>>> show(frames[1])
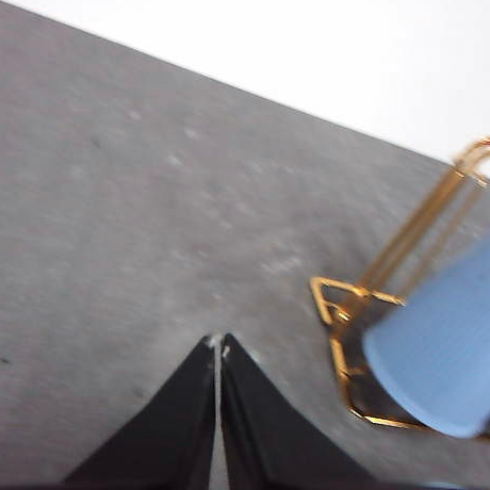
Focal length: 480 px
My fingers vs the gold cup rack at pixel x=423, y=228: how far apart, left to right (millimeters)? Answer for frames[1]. 128 mm right
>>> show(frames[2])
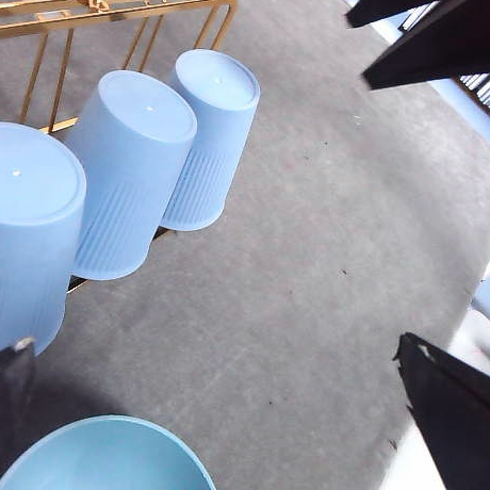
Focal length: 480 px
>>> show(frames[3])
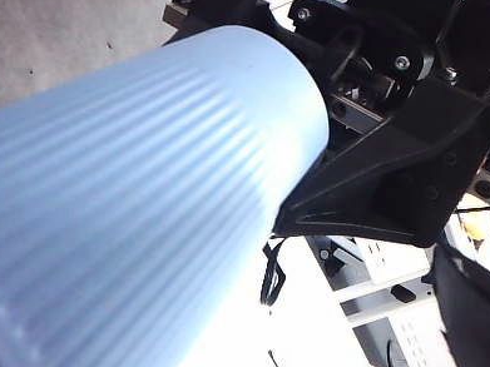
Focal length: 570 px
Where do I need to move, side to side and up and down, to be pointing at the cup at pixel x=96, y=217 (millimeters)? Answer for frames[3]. 25 mm left, then 28 mm up
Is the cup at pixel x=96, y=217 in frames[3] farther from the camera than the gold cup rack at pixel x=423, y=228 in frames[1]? no
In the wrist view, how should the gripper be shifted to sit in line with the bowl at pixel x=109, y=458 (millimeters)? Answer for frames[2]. 63 mm left, then 145 mm down
